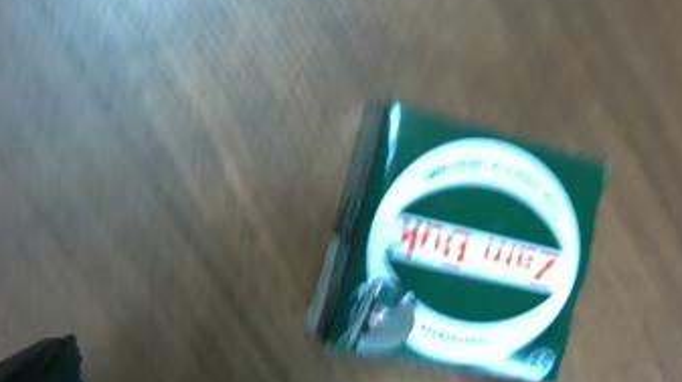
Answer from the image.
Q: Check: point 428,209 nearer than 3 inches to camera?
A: nope
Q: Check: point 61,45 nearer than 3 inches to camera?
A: nope
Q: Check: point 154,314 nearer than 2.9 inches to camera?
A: nope
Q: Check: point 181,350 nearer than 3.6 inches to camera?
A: nope
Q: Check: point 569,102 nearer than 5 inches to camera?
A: nope
